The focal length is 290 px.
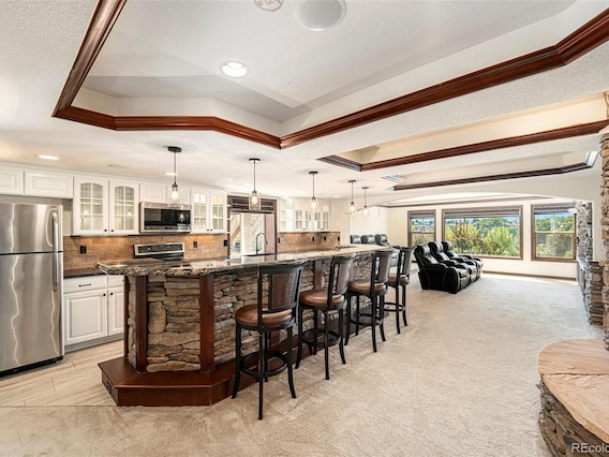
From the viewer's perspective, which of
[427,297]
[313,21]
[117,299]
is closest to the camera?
[313,21]

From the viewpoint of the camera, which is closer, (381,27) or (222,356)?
(381,27)

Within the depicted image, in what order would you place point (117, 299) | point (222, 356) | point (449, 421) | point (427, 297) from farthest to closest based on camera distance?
1. point (427, 297)
2. point (117, 299)
3. point (222, 356)
4. point (449, 421)

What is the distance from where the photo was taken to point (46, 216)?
3.21 meters

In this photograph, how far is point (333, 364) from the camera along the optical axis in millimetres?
3135

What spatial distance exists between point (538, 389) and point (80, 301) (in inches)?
196

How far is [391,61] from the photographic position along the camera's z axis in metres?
1.90

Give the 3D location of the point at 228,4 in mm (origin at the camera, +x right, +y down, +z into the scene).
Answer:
(-356, -1050, 1377)

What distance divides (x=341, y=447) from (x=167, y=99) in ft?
9.27

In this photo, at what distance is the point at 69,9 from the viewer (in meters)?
1.10

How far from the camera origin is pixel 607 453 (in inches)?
58.7

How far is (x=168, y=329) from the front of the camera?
8.55 feet

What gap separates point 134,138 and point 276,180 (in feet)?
8.19

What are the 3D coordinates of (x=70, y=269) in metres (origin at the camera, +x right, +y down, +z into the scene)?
(-3.15, 0.55, 3.89)

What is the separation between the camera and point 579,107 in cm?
295

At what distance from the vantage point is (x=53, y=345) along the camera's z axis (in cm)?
322

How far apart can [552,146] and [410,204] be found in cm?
764

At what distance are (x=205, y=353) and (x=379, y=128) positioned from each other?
245 cm

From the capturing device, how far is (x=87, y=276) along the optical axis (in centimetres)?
366

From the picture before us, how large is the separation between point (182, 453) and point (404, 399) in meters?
1.73

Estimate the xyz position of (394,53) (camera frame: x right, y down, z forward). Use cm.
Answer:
(54, -107, 181)

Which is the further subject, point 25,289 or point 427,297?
point 427,297
